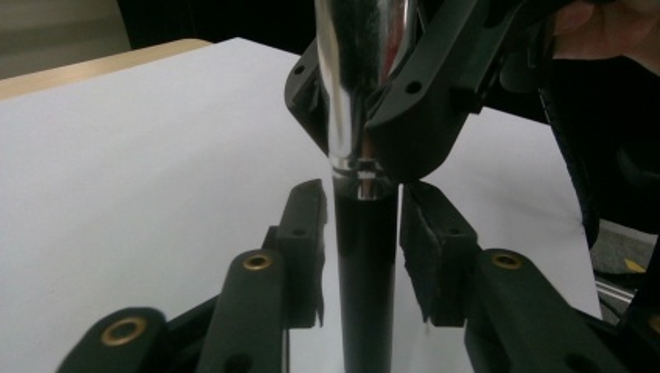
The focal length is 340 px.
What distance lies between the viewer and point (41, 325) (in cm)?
15.7

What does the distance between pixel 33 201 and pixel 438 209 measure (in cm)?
25.6

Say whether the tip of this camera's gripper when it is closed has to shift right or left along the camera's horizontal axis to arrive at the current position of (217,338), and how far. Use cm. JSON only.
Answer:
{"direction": "left", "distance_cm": 2.7}

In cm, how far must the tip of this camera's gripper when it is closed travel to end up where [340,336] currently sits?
9.0

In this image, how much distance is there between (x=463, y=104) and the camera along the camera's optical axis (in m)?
0.069

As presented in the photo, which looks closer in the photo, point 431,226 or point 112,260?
point 431,226

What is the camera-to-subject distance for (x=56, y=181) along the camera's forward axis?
0.767 feet

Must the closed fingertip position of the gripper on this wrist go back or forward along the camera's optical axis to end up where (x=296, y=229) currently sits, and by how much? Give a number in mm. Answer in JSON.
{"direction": "back", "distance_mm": 38}

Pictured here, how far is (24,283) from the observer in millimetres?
172

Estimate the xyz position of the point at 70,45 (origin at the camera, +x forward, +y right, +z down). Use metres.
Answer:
(1.338, -1.038, -0.563)

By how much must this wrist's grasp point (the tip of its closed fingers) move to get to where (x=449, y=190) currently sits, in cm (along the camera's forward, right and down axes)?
(17.1, 9.0, -0.4)

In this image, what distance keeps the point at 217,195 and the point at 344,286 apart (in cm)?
17.3

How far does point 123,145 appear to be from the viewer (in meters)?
0.278

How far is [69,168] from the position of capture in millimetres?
246

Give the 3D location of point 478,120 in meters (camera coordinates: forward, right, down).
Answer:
(0.409, 0.180, -0.080)

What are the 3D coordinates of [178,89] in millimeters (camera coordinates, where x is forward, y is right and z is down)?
(372, -169, -108)

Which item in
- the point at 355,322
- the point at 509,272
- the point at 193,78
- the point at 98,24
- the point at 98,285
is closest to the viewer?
the point at 509,272

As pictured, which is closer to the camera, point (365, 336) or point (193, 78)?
point (365, 336)

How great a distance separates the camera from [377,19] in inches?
2.43

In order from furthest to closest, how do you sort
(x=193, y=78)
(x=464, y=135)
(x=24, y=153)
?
(x=193, y=78) → (x=464, y=135) → (x=24, y=153)

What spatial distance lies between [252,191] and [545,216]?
236 mm

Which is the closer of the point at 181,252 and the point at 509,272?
the point at 509,272

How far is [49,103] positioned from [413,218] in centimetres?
37.5

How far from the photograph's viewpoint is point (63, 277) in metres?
0.177

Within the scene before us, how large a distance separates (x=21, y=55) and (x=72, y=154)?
54.74 inches

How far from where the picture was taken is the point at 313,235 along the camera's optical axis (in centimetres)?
7.4

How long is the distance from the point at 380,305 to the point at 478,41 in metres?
0.073
